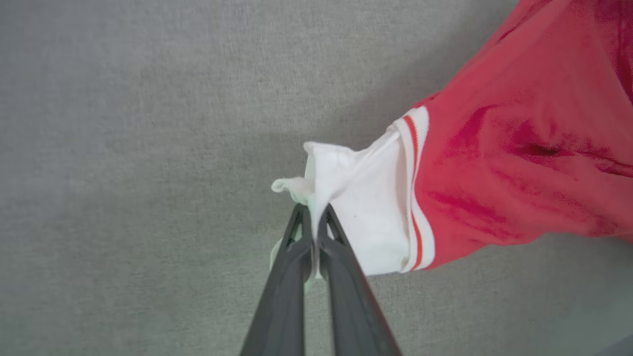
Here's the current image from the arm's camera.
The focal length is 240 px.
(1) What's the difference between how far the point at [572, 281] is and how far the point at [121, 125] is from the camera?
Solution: 5.2 cm.
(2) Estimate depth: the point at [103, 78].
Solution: 16.1 cm.
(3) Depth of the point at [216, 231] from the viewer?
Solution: 15.5 cm.
